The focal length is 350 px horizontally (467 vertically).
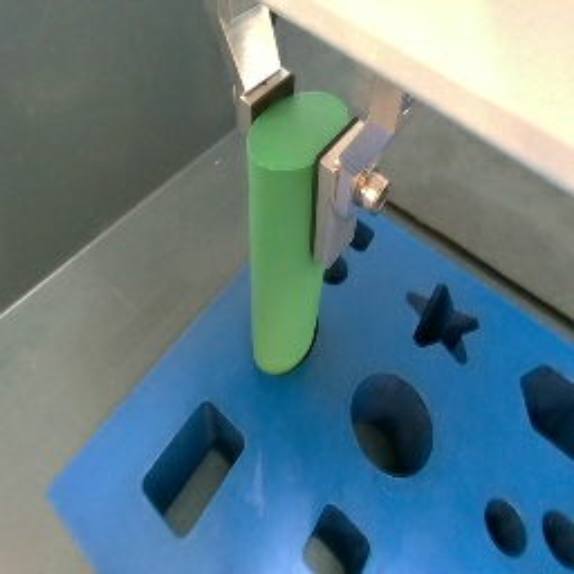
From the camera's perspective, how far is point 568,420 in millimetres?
206

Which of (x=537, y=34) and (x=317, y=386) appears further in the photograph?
(x=317, y=386)

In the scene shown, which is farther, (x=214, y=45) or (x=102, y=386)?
(x=214, y=45)

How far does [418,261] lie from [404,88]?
0.579 feet

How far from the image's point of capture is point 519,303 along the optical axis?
29.2 cm

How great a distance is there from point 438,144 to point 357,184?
250 millimetres

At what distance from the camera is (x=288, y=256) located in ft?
0.437

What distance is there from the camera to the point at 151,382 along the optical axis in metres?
0.183

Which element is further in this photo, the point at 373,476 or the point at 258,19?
the point at 373,476

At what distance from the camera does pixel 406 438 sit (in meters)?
0.208

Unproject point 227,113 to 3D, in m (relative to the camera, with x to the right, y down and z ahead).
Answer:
(-0.058, -0.141, 0.379)

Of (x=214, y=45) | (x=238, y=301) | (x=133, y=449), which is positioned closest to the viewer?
(x=133, y=449)

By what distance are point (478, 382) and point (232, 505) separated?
14.3 cm

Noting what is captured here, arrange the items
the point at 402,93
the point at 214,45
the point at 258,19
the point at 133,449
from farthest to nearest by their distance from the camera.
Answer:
the point at 214,45 > the point at 133,449 > the point at 258,19 > the point at 402,93

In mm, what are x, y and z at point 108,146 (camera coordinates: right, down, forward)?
(-141, -86, 285)

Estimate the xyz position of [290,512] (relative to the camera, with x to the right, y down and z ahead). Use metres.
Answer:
(0.004, 0.076, 0.157)

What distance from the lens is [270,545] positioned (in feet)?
0.492

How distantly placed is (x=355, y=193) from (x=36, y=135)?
243 mm

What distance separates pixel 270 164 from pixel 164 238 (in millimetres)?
216

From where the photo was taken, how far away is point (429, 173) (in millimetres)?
321

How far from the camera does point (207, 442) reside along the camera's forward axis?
208mm

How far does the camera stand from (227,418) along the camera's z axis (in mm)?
177

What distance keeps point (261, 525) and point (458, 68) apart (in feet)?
0.482
